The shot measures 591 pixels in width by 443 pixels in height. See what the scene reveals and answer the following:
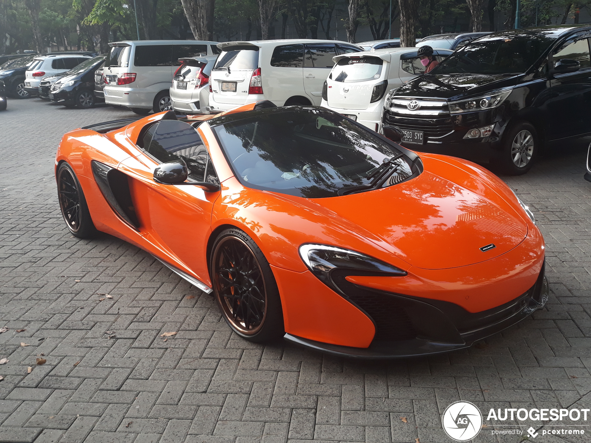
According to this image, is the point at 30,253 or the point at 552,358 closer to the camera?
the point at 552,358

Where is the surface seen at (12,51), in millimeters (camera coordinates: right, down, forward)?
(-27263, -16374, 51625)

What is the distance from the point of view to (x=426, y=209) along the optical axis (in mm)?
3273

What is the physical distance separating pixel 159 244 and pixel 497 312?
8.47ft

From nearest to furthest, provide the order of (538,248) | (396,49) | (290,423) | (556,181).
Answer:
(290,423) < (538,248) < (556,181) < (396,49)

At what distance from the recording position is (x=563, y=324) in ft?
11.3

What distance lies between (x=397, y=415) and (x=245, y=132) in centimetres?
222

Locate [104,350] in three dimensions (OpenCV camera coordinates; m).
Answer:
(-1.24, 0.84, 3.49)

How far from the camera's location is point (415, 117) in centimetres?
723

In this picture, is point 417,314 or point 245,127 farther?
point 245,127

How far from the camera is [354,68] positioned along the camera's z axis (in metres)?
8.90

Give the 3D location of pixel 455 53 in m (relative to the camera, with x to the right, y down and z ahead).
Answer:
(2.52, -2.64, 8.43)

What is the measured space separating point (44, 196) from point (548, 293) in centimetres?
642

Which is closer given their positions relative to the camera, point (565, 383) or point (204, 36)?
point (565, 383)

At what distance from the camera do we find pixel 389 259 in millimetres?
2826

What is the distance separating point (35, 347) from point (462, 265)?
2.78 m

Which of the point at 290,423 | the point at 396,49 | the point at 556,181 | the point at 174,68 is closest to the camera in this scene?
the point at 290,423

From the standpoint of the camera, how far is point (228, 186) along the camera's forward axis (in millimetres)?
3527

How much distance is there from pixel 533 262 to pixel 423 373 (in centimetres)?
91

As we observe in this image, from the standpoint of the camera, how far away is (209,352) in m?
3.40

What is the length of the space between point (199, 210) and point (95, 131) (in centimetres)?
227

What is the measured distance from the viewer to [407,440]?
8.35 feet

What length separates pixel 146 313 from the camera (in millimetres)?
3959
